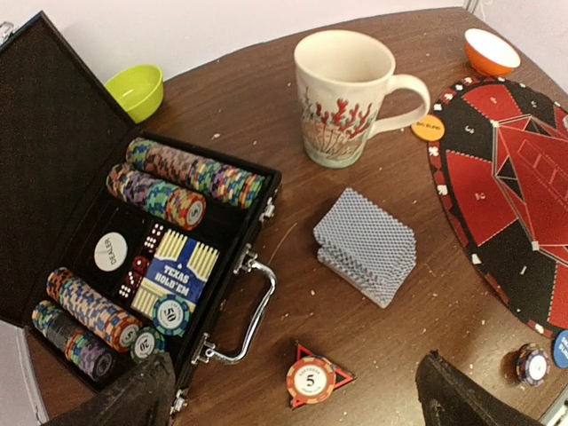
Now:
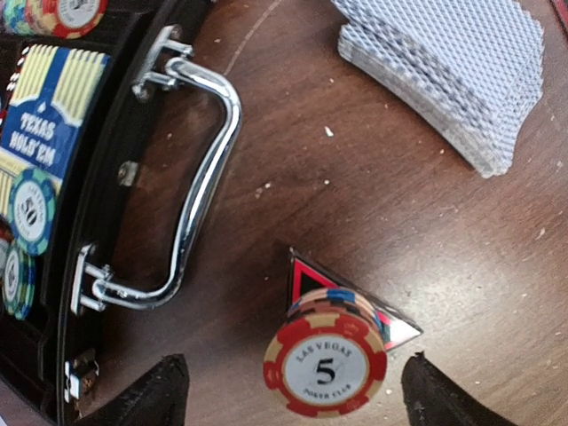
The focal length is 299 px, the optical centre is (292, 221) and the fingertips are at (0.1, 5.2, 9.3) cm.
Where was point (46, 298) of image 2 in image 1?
[182, 354]
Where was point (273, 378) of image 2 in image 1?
[290, 383]
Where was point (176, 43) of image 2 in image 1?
[251, 253]
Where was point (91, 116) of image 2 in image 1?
[218, 282]
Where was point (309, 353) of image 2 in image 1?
[304, 372]
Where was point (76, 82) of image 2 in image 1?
[202, 260]
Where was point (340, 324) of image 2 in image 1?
[315, 360]
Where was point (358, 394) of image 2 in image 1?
[323, 391]
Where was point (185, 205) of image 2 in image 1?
[251, 321]
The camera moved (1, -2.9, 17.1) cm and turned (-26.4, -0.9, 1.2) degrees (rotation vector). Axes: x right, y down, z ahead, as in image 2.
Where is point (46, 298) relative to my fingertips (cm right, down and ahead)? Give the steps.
Match in image 1: (182, 354)
Lens distortion: too large to triangulate
Depth ≈ 9.1 cm
Right of the camera ≈ -10.1 cm
Down from the camera ≈ 3.1 cm
Offset = (right, down, depth) - fingertips = (-10.1, 3.1, 9.1) - (0.1, 5.2, 9.3) = (-10.2, -2.1, -0.2) cm
Between the fingers? no
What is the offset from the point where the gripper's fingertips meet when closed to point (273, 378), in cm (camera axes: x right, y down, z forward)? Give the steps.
Match in image 1: (290, 383)
Lens distortion: too large to triangulate
Depth ≈ 8.6 cm
Right of the camera ≈ -0.6 cm
Down from the camera ≈ 5.0 cm
Offset = (right, down, depth) - fingertips = (-0.6, 5.0, 8.6) - (0.1, 5.2, 9.3) = (-0.7, -0.2, -0.7) cm
Between the fingers? yes
